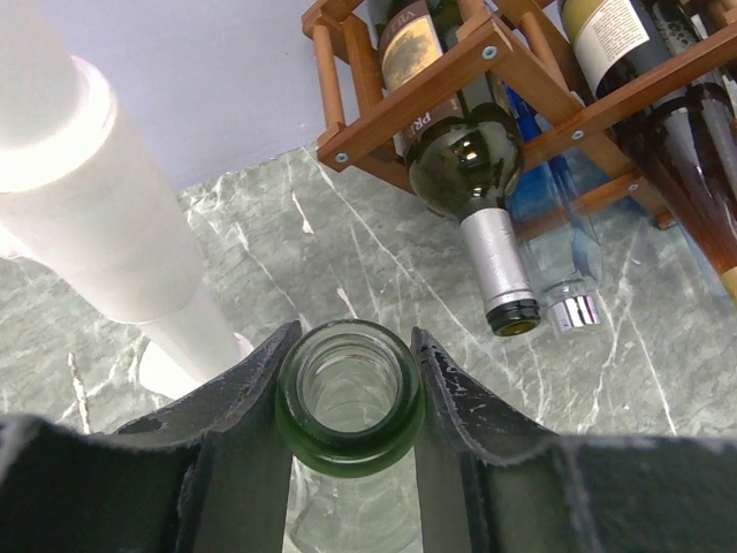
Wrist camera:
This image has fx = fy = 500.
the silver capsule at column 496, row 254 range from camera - 272 millimetres
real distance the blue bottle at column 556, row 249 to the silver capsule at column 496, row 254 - 103 millimetres
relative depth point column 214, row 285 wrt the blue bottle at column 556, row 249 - 83 millimetres
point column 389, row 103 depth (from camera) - 276 millimetres
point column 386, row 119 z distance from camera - 282 millimetres
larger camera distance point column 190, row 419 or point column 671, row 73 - point column 671, row 73
